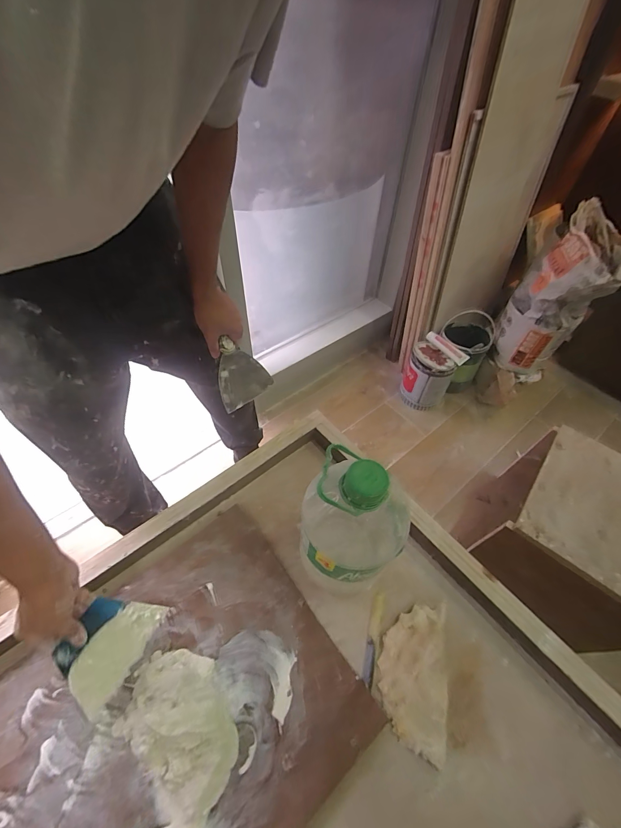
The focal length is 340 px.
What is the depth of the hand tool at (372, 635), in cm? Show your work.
Edges: (380, 591), (367, 688)
Real span parallel to the image plane ≈ 15.9 cm
Span in pixels = √((380 - 367)² + (688 - 591)²) = 98 px
Depth = focal length · real span / span in pixels = 340 · 15.9 / 98 = 55.2 cm
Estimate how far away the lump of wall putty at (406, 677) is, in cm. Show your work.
Edges: (438, 606), (437, 769)
Real span parallel to the image plane ≈ 24.9 cm
Span in pixels = √((438 - 437)² + (769 - 606)²) = 163 px
Depth = focal length · real span / span in pixels = 340 · 24.9 / 163 = 51.9 cm
